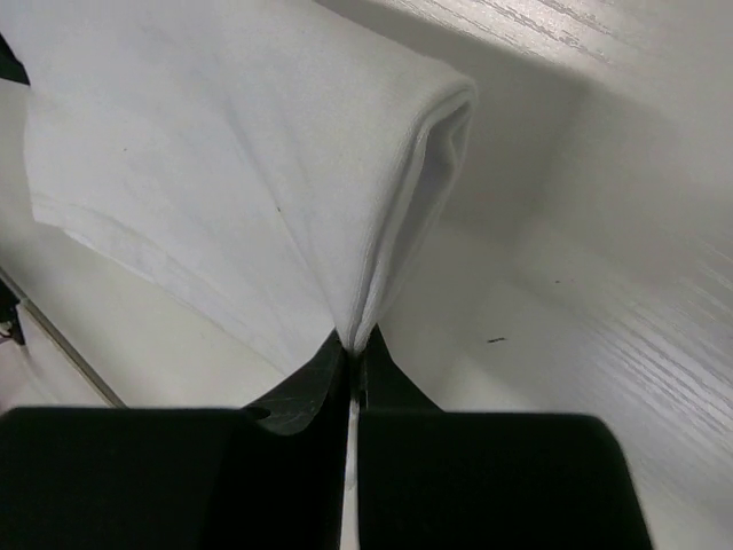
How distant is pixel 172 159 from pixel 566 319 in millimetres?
203

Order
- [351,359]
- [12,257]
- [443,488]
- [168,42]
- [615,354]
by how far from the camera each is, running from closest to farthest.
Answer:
[443,488]
[351,359]
[615,354]
[168,42]
[12,257]

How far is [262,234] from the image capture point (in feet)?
0.694

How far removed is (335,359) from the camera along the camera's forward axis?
0.105 metres

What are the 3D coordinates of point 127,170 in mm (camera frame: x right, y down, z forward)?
(-145, -59, 259)

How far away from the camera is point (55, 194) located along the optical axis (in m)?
0.305

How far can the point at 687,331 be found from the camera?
0.131 meters

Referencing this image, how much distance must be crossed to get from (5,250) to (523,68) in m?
0.547

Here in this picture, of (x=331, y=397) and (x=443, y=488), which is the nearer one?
(x=443, y=488)

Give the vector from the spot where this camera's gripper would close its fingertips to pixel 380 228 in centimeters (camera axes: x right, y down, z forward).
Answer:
(0.7, -3.1, -2.7)

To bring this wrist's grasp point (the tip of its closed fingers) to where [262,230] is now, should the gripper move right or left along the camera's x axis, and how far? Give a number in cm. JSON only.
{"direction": "left", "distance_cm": 4.7}

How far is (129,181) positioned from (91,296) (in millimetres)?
171

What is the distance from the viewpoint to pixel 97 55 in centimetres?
23.4

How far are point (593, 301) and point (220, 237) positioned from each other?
0.177 metres

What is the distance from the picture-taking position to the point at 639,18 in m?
0.110

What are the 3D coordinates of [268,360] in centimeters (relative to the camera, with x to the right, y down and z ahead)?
(-6.1, 5.0, 25.5)

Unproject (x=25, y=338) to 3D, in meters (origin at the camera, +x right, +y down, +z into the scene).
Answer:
(-0.428, 0.081, 0.542)

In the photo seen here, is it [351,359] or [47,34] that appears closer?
[351,359]

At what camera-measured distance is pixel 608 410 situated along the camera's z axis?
15.5cm

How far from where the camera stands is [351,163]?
12.2cm

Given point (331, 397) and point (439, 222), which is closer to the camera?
point (331, 397)

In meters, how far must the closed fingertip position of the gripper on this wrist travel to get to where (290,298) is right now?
0.079

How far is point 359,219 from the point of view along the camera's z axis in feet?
0.408

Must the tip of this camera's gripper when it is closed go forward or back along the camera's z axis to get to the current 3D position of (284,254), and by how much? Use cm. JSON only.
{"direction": "forward", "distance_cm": 5.9}

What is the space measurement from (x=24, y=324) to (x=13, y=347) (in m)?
0.109

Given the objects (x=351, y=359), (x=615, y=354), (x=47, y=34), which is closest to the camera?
(x=351, y=359)

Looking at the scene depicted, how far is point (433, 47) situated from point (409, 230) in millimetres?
60
